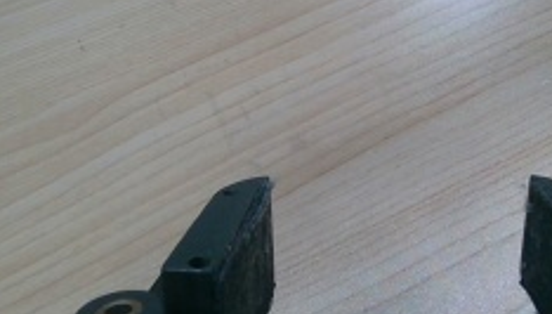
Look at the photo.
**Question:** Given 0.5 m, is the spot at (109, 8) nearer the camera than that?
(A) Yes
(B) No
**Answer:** A

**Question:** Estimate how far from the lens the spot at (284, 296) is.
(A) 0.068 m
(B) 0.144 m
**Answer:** B

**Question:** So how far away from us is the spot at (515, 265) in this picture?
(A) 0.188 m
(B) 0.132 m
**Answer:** B

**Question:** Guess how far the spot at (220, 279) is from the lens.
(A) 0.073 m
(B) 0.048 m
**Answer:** A

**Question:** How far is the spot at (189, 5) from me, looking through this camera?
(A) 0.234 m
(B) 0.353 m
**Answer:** A

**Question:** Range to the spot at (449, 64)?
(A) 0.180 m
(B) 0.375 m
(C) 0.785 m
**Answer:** A

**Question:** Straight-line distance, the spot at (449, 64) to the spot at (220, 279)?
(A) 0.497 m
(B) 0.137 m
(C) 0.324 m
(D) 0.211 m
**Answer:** B

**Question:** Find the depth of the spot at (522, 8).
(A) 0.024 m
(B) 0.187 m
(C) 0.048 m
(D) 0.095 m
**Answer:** B

